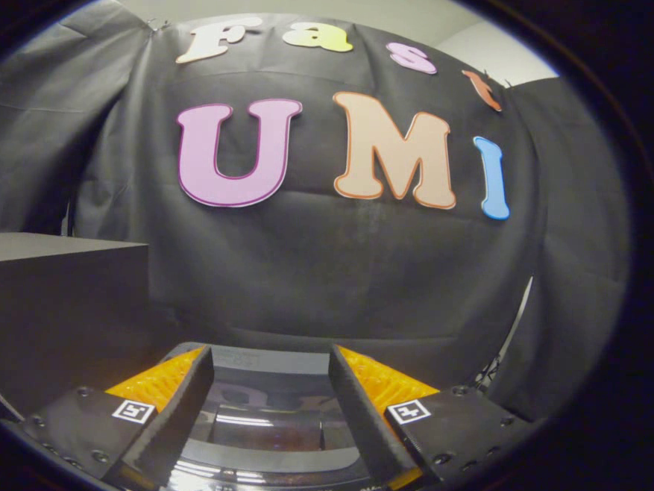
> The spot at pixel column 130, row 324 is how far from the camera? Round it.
23 centimeters
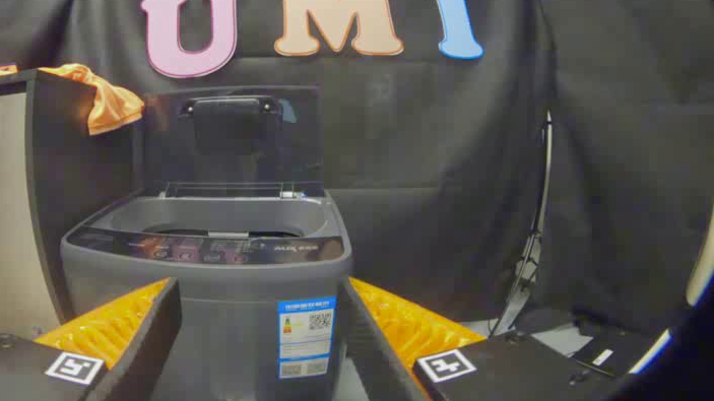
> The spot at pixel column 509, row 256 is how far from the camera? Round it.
100 centimeters
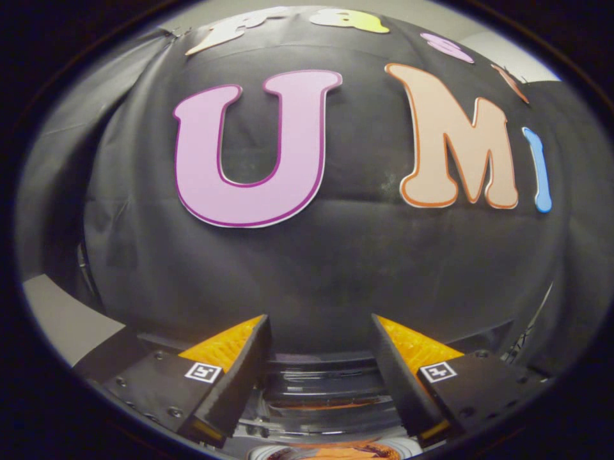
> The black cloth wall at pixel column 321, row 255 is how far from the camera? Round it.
28 centimeters
